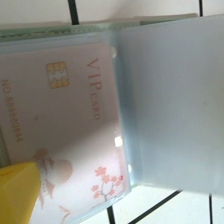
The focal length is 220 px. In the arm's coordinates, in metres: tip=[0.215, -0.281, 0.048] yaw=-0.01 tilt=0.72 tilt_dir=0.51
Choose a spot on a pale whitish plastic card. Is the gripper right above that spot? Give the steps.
Pale whitish plastic card: pixel (53, 120)
Going straight down, the gripper lands at: (101, 150)
Gap right in the picture ~ -0.025 m
Gap up in the picture ~ 0.020 m
Picture right, in the arm's axes = (cos(yaw), sin(yaw)) = (cos(-0.01), sin(-0.01)) = (1.000, -0.010)
Picture up, in the arm's axes = (-sin(yaw), cos(yaw)) = (0.010, 1.000)
Move = gap right * picture right + gap up * picture up = -0.025 * (1.000, -0.010) + 0.020 * (0.010, 1.000) = (-0.025, 0.020) m
Goal = tip + move = (0.215, -0.281) + (-0.025, 0.020) = (0.190, -0.261) m
Length of the move = sqrt((-0.025)**2 + 0.020**2) = 0.032 m
Lined up (within 0.02 m)? 0.032 >= 0.02, so no
